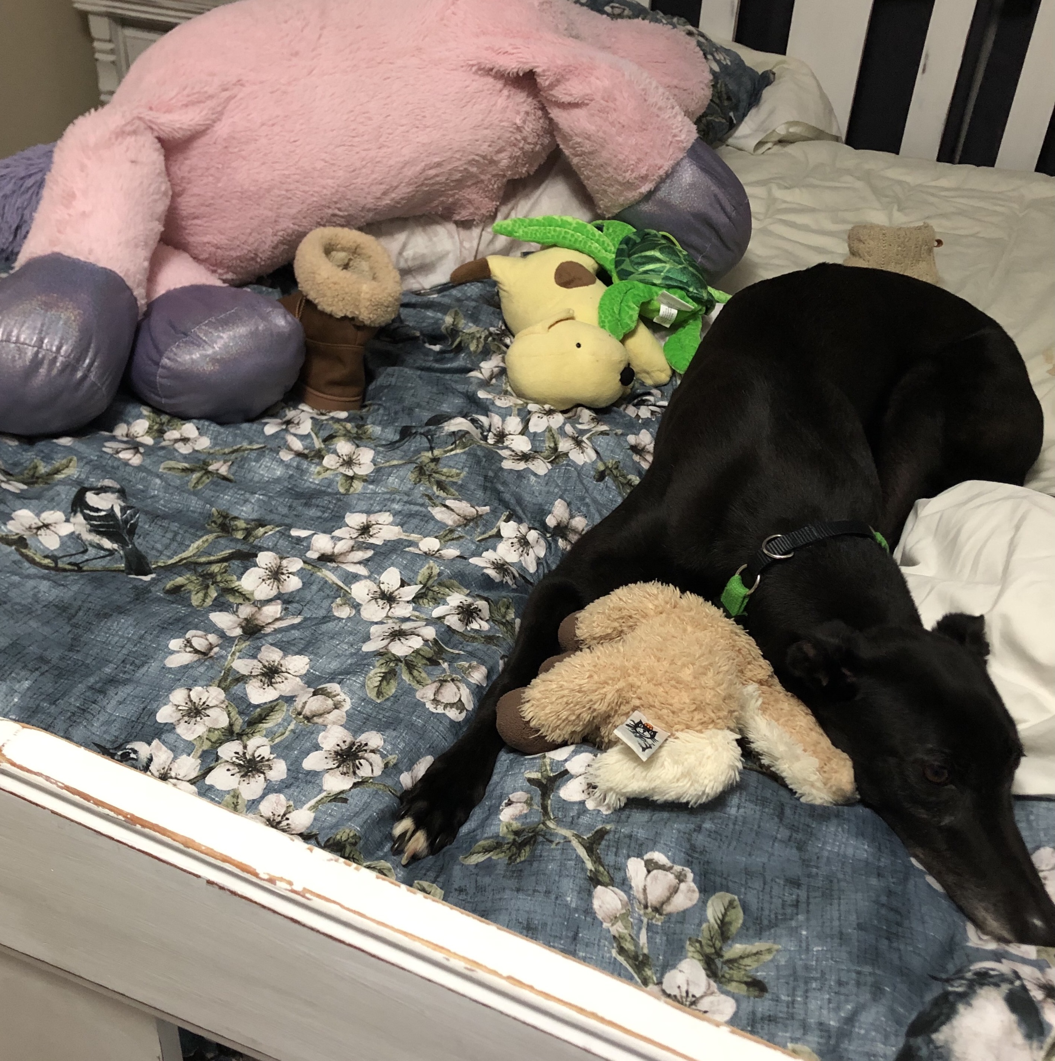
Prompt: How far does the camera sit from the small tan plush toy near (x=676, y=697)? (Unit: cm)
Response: Roughly 112.1 cm

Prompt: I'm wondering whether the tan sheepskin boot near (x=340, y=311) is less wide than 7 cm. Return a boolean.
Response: False

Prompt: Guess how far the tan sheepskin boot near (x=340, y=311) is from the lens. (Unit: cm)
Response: Roughly 151.3 cm

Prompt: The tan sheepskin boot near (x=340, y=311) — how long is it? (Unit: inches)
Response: Roughly 7.9 in

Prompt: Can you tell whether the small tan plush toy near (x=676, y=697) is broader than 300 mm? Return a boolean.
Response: False

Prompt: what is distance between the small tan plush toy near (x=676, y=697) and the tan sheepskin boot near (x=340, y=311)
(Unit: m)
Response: Roughly 0.628 m

